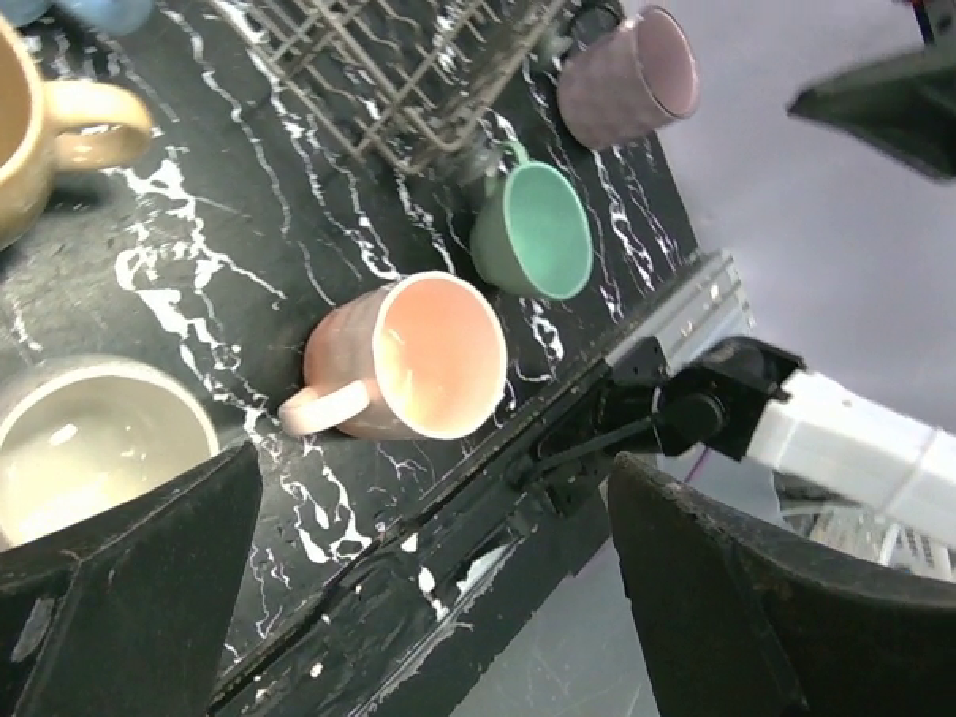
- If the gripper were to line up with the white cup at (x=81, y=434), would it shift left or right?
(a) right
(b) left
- (b)
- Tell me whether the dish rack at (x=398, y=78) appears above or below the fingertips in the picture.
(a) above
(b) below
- (a)
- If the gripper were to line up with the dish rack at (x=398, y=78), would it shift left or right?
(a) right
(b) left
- (b)
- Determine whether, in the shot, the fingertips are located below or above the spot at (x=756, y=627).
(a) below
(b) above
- (b)
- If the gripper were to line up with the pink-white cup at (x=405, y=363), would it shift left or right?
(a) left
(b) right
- (a)
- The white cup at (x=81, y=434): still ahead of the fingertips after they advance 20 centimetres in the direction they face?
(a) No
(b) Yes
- (a)
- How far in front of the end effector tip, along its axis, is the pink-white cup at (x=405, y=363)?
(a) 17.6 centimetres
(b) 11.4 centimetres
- (a)
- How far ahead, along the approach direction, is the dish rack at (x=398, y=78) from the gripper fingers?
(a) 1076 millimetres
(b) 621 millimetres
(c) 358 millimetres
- (c)
